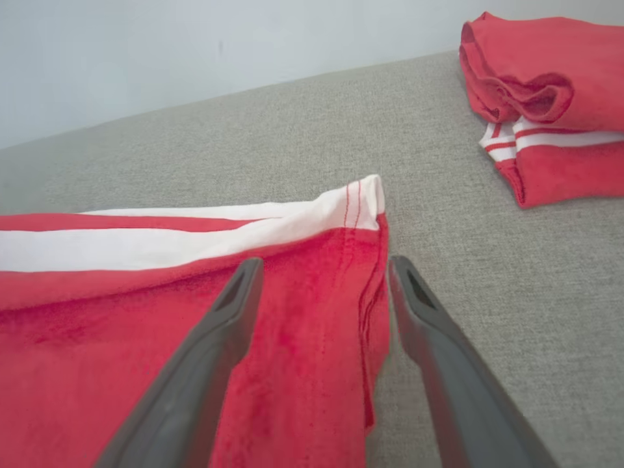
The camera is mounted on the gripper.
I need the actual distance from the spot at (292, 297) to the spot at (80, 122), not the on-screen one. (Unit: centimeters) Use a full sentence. A string stretched from the spot at (292, 297) to the spot at (80, 122) would measure 58.5cm.
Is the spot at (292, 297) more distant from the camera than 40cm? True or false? false
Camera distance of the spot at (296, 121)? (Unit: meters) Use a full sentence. Relative to the camera, the spot at (296, 121) sits at a depth of 0.263m.
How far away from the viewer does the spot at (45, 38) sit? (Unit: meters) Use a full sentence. The spot at (45, 38) has a depth from the camera of 0.466m.
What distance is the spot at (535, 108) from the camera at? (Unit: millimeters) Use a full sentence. The distance from the camera to the spot at (535, 108) is 157mm.
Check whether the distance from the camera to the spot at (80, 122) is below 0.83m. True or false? true
